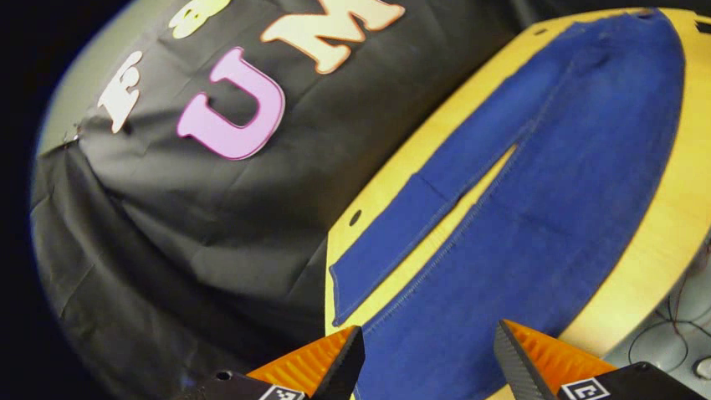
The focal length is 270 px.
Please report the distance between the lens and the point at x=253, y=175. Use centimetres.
about 74.1 cm
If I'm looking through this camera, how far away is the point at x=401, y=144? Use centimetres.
about 76.9 cm
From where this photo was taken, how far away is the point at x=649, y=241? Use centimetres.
about 9.7 cm
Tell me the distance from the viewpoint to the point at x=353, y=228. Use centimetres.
about 68.5 cm
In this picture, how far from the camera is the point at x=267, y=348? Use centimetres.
about 64.2 cm
